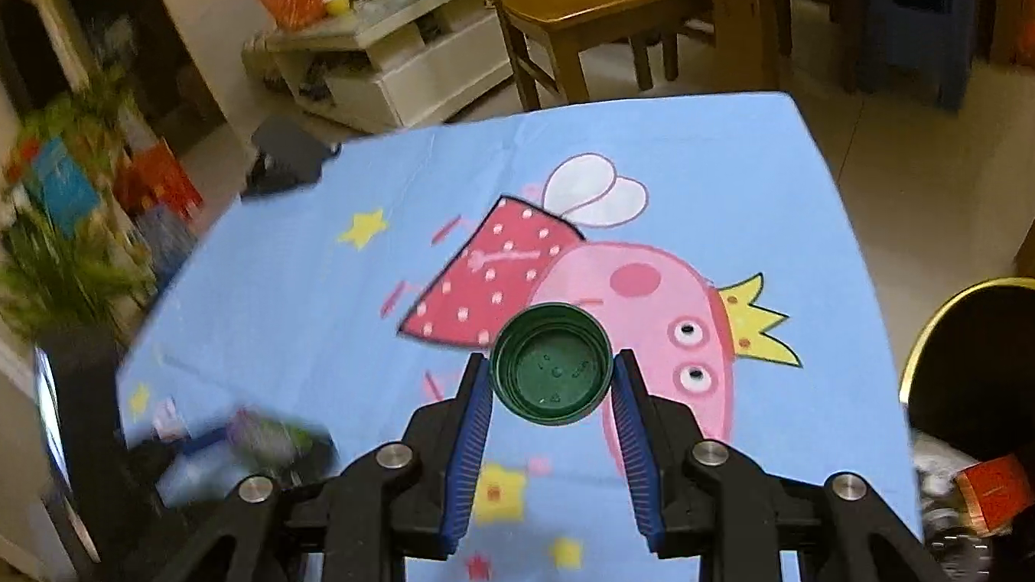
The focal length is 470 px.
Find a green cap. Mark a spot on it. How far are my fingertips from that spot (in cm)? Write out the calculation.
Where the fingertips would meet: pixel (552, 377), depth: about 12.9 cm
Green cap: pixel (552, 356), depth: about 12.7 cm
Forward = object depth - fingertip depth = 12.7 - 12.9 = -0.2 cm
Right of the fingertips: about 0.0 cm
Down from the fingertips: about -0.7 cm
Straight-line distance = sqrt(forward^2 + right^2 + down^2) = sqrt((-0.2)^2 + 0.0^2 + (-0.7)^2) = 0.7 cm
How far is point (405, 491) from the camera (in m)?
0.070
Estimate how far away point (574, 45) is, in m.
0.778
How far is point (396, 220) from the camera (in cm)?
37.5
